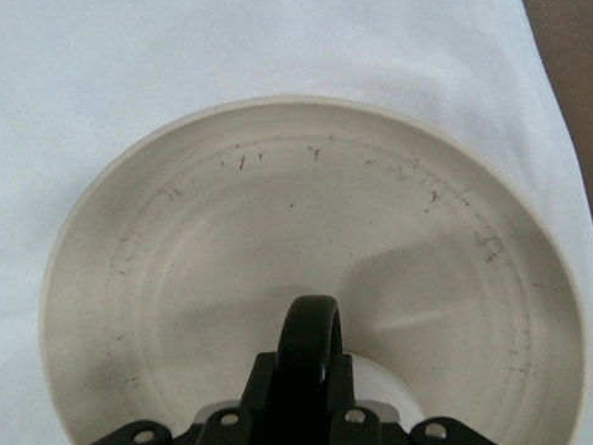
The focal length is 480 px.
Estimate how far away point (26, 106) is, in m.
0.212
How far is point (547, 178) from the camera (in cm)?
19.4
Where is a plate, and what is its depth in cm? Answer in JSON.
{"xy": [248, 207], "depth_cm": 20.5}
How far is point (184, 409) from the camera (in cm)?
23.6
